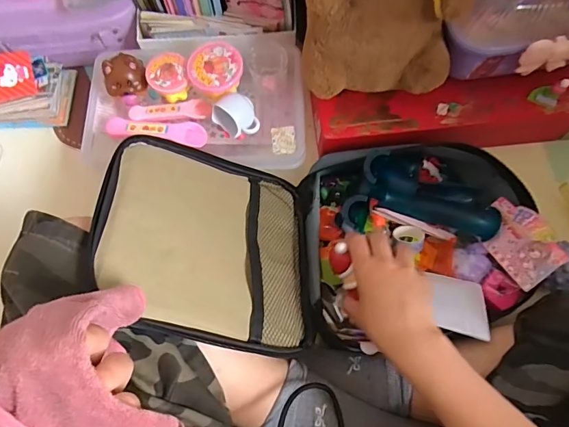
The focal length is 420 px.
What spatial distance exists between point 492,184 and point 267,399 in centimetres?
36.6

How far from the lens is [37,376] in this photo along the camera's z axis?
0.18 metres

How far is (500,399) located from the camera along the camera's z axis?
31.0 cm

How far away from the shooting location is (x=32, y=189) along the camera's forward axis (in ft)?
1.92

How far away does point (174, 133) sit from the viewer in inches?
20.24

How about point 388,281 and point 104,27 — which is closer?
point 388,281

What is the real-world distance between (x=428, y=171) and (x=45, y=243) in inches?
17.45

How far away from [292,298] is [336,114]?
236mm

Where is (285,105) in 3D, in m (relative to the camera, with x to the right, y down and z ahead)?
(0.001, -0.154, 0.599)

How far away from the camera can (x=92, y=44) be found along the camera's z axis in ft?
1.92

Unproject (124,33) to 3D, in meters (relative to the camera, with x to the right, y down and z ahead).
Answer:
(-0.227, -0.256, 0.587)

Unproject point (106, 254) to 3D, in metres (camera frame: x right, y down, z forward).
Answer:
(-0.152, 0.035, 0.351)

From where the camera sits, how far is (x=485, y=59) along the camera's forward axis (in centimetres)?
49.3

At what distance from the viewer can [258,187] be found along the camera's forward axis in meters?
0.51

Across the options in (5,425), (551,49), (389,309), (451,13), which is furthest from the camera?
(551,49)

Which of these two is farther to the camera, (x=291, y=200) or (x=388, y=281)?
(x=291, y=200)

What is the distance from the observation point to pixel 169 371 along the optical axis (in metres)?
0.34

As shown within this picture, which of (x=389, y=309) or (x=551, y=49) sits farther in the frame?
(x=551, y=49)

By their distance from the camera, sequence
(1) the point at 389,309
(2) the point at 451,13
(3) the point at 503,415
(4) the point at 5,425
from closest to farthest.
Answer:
(4) the point at 5,425 < (3) the point at 503,415 < (1) the point at 389,309 < (2) the point at 451,13

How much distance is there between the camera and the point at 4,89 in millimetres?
562

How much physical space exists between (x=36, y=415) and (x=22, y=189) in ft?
1.61

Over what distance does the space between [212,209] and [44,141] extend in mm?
312

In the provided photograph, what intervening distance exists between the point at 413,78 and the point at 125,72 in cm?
34.2
